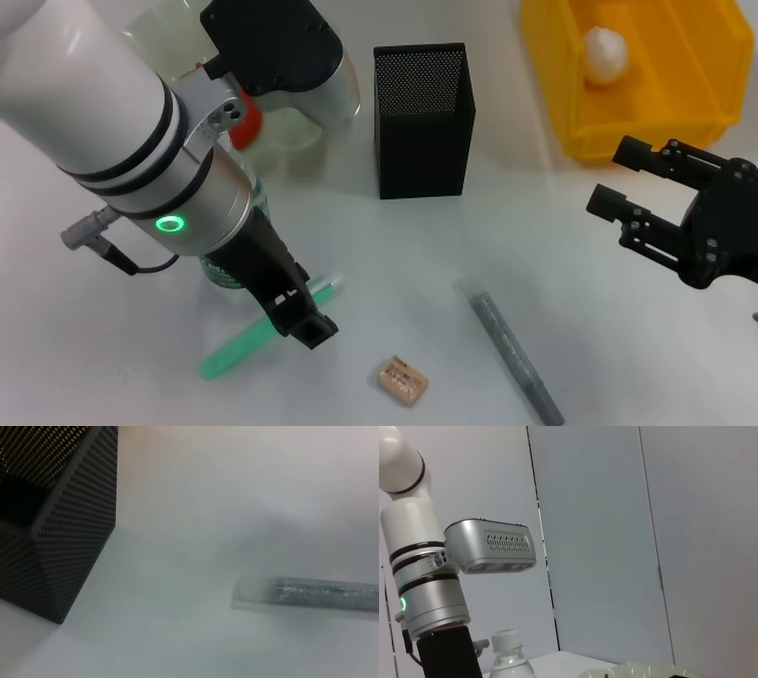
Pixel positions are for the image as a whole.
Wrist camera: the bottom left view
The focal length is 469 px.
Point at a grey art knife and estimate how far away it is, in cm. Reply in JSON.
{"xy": [325, 594], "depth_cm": 26.4}
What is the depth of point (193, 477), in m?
0.294
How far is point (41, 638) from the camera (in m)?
0.255
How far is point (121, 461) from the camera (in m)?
0.294
